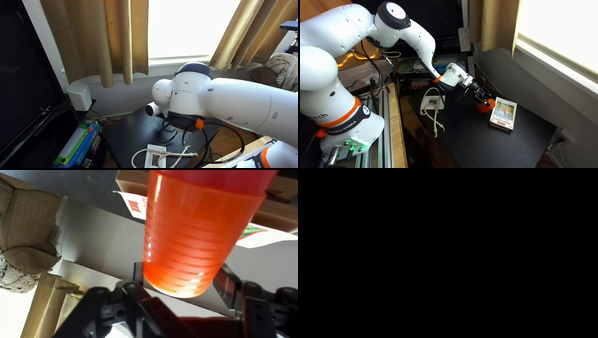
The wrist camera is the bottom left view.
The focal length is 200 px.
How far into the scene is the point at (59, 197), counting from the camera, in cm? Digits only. 109.6
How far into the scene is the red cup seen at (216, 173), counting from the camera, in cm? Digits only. 8.6
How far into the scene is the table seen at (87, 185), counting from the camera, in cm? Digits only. 35.2
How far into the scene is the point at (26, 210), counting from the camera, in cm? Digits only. 96.2
